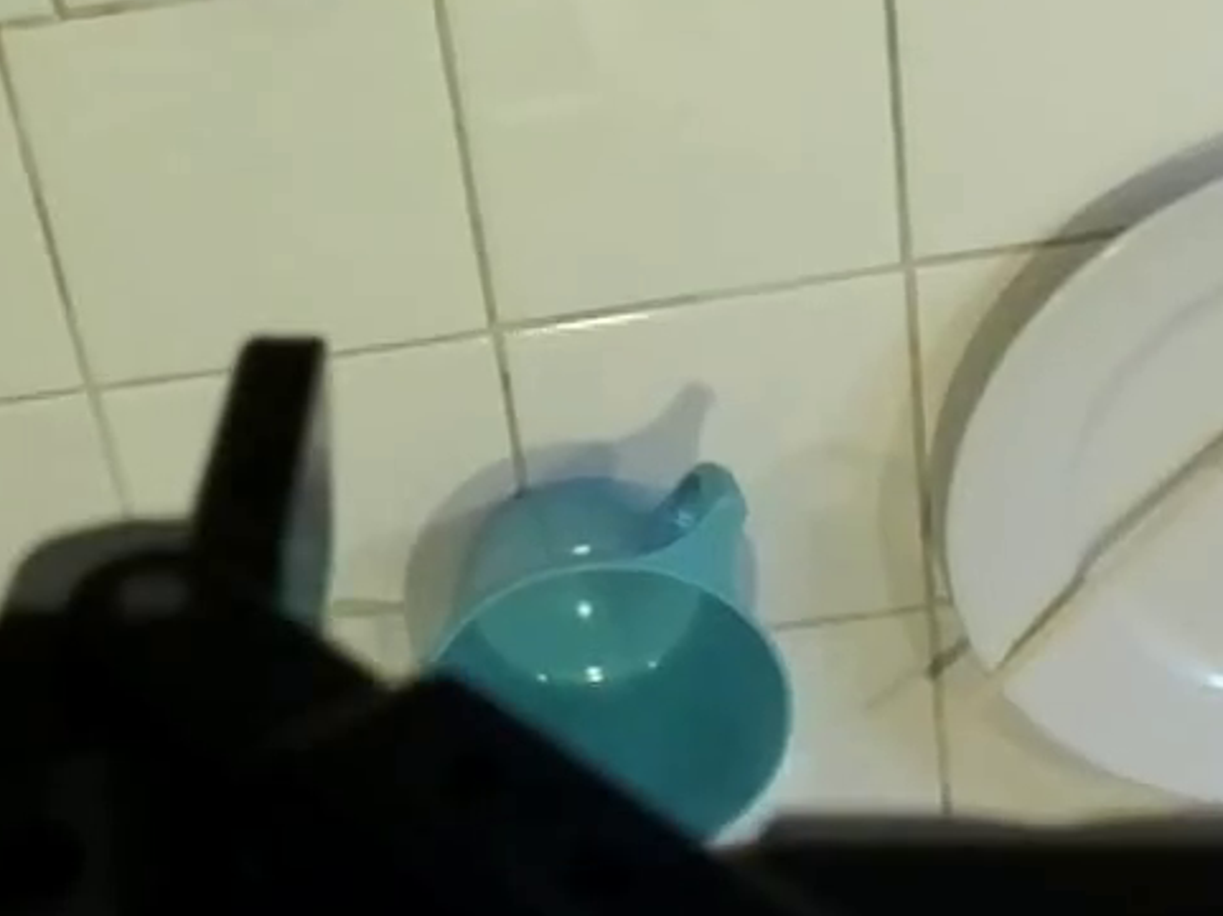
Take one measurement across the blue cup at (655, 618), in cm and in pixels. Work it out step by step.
Physical size ≈ 9.4 cm
Edge pixels: (490, 512), (789, 704)
Apparent size = √((789 − 490)² + (704 − 512)²) = 355 px
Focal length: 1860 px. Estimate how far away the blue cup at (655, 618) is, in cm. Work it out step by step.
Distance = focal length × physical size ÷ apparent size = 1860 × 9.4 ÷ 355 = 49.3 cm
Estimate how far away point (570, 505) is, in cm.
51.1
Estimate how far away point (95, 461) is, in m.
0.518
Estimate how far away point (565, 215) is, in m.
0.491
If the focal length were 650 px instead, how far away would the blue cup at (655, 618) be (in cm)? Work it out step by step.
Distance = focal length × physical size ÷ apparent size = 650 × 9.4 ÷ 355 = 17.2 cm
